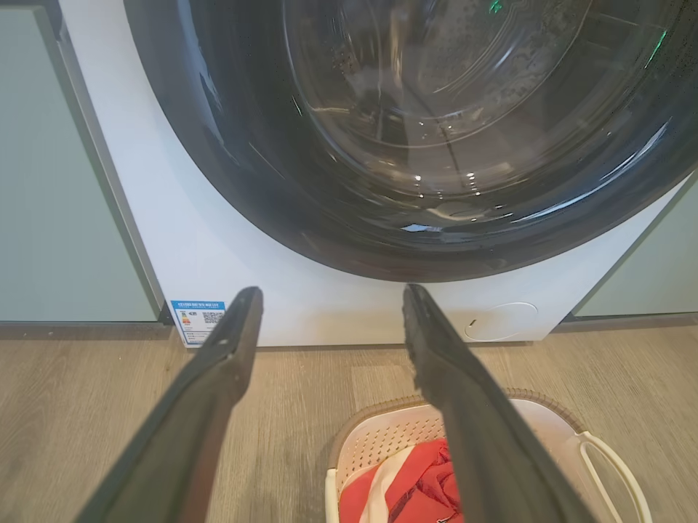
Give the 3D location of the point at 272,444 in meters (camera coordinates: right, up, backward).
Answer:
(-0.103, -0.246, -0.481)

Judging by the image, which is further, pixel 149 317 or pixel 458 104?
pixel 149 317

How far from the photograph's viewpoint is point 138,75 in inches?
9.76

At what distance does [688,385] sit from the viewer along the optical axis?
0.632 metres

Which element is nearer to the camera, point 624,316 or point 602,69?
point 602,69

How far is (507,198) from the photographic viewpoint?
34.9cm

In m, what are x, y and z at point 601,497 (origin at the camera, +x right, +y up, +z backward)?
(0.257, -0.241, -0.360)

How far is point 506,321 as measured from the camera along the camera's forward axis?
1.825ft

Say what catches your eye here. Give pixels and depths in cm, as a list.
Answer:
- basket (380, 436): 42.0 cm

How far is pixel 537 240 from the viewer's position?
1.218ft

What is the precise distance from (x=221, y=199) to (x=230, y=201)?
0.036 meters

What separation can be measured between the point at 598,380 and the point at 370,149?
23.30 inches

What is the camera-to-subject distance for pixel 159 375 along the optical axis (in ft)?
1.732

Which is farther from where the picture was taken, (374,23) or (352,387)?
(352,387)

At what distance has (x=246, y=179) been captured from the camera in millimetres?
293

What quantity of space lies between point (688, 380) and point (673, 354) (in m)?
0.053

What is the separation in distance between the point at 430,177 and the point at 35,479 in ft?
1.933

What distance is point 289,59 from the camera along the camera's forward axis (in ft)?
0.856
